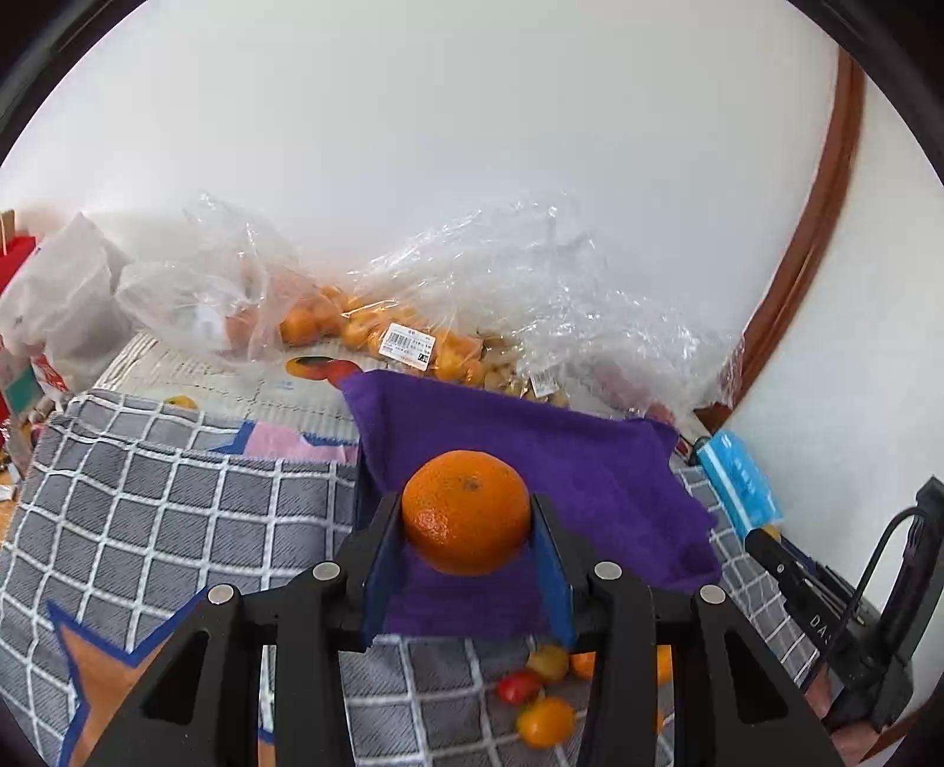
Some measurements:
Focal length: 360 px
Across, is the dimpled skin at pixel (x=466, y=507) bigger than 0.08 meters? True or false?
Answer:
False
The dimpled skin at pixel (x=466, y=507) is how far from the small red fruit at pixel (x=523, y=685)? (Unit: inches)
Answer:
5.8 inches
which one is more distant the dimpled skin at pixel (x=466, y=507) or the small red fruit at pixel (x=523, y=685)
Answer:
The small red fruit
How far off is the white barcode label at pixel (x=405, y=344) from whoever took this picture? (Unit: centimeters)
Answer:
37.3 centimeters
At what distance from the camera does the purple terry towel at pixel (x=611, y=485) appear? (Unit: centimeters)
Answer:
34.5 centimeters
